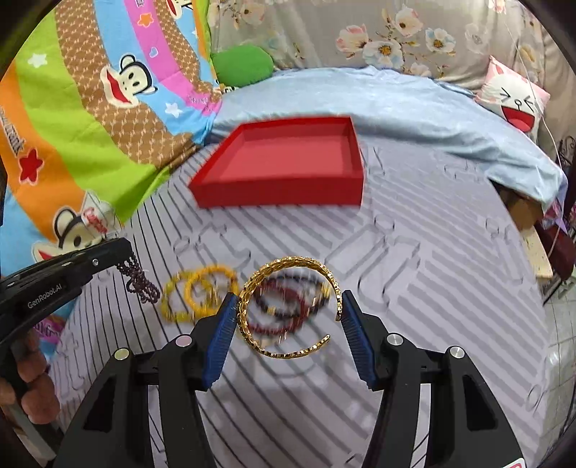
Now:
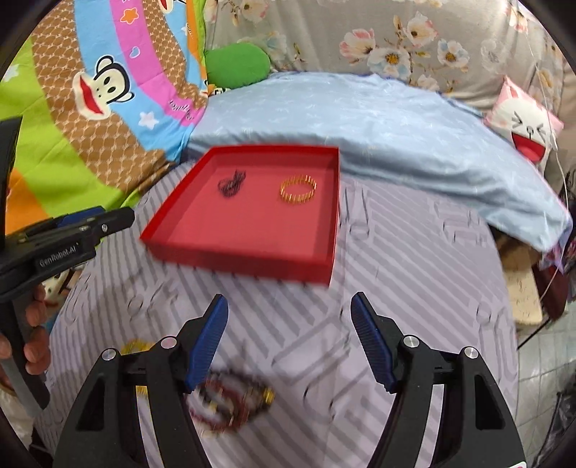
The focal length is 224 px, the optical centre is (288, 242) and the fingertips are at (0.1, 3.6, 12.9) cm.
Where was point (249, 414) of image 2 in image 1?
[309, 311]
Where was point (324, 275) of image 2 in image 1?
[357, 192]
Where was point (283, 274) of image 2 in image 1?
[321, 200]
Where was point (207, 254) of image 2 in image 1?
[255, 184]
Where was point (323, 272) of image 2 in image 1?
[356, 188]
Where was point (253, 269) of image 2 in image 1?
[294, 198]
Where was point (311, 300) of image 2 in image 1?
[348, 216]
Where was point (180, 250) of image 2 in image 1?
[230, 187]
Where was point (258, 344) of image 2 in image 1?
[309, 250]
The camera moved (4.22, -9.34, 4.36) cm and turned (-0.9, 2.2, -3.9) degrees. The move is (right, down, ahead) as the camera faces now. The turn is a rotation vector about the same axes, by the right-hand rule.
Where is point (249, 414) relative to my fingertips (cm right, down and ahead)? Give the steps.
Same point in image 1: (309, 311)
Lens distortion: too large to triangulate
Estimated depth ≈ 15.4 cm
Right of the camera ≈ -3.5 cm
Down from the camera ≈ 15.5 cm
Offset = (right, down, depth) - fingertips = (-3.5, 15.5, 15.4) - (0.1, 3.6, 12.9) = (-3.6, 11.9, 2.5) cm
Between the fingers? no
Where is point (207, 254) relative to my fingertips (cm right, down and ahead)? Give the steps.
Same point in image 1: (255, 184)
Lens distortion: small
With the camera's turn undone = (255, 184) rotated by (0.9, -2.2, 3.9) degrees = (250, 177)
Shift in y = 177 - 254 = -77 px
Pixels from centre = 177 - 242 = -65 px
Depth = (focal length × move down - pixels from centre × move ahead) / shift = (224 × (-9.34) - (-65) × 4.36) / (-77) = (-2092.16 - (-283.4)) / (-77) = -1808.76 / (-77) = 23.5 cm
Right of the camera ≈ -8.9 cm
Down from the camera ≈ 1.4 cm
Offset = (right, down, depth) - fingertips = (-8.9, 1.4, 23.5) - (0.1, 3.6, 12.9) = (-9.0, -2.2, 10.6) cm
Between the fingers? no
